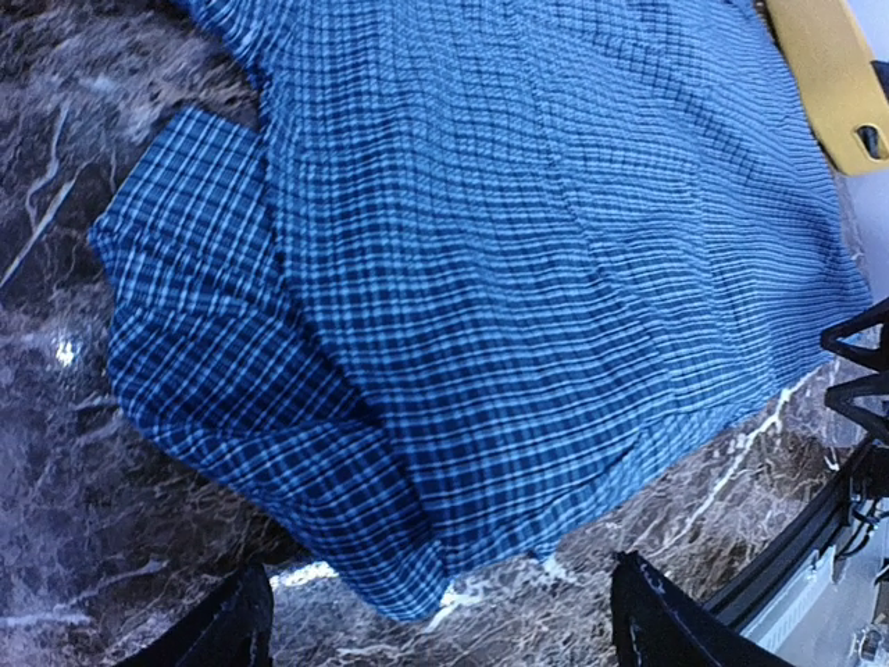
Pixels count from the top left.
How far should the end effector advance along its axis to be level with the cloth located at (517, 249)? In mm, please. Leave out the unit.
112

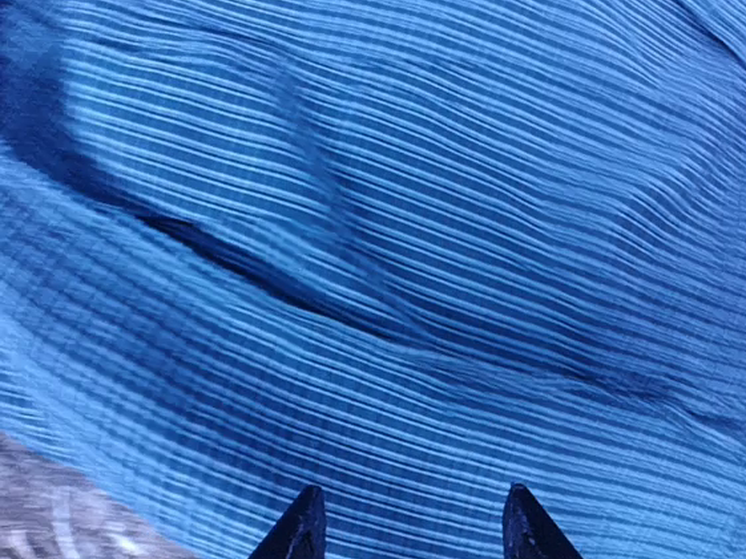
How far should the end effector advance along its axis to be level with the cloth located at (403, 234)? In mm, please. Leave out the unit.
77

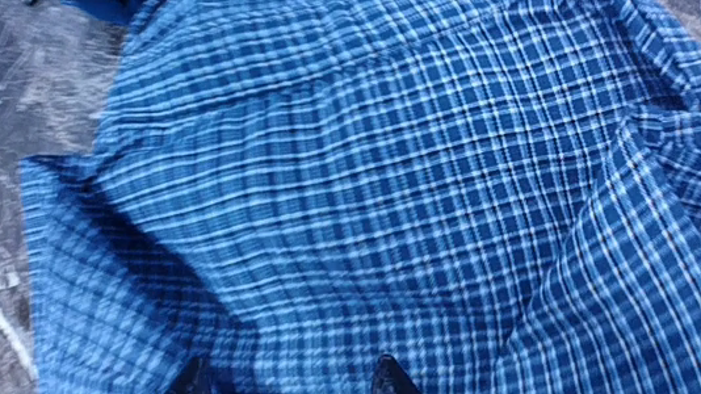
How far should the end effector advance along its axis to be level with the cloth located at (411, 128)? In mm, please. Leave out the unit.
49

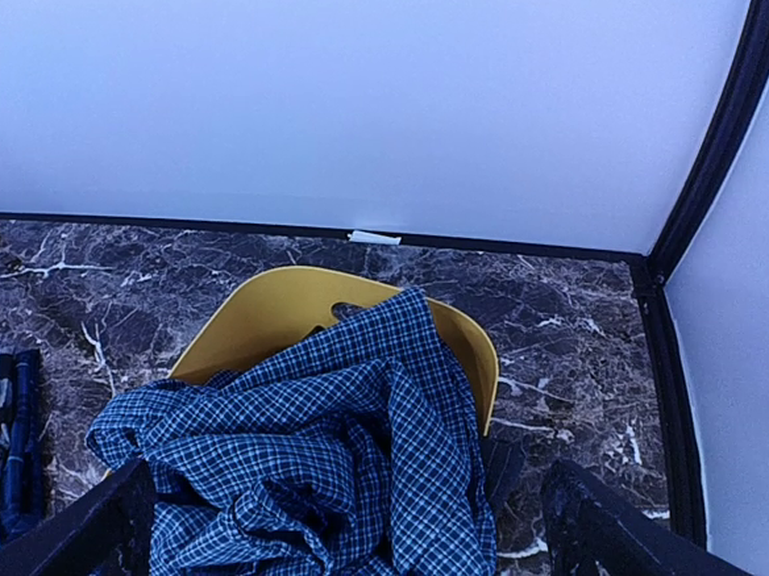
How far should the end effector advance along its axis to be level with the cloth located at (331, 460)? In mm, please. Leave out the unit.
78

